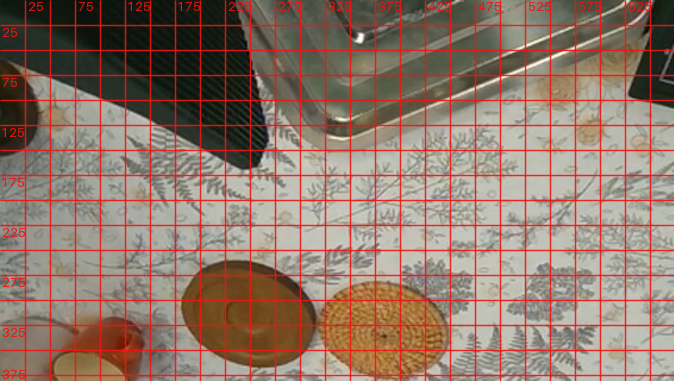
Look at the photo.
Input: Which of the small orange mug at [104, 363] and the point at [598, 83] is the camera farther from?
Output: the small orange mug at [104, 363]
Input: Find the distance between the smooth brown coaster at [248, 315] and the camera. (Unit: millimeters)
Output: about 619 mm
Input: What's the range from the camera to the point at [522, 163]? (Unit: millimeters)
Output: about 494 mm
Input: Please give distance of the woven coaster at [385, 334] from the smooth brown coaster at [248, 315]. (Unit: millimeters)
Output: about 114 mm
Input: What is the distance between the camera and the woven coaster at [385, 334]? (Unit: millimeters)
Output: about 604 mm
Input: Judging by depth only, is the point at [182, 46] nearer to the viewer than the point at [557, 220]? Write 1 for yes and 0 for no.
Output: 1
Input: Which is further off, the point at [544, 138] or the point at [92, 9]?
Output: the point at [544, 138]
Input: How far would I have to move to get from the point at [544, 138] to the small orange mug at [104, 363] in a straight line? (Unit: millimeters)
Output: about 398 mm
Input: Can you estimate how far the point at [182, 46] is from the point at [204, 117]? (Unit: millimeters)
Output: about 13 mm
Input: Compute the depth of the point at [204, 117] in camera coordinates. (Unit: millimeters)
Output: about 125 mm
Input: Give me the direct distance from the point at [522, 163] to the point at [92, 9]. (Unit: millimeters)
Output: about 431 mm
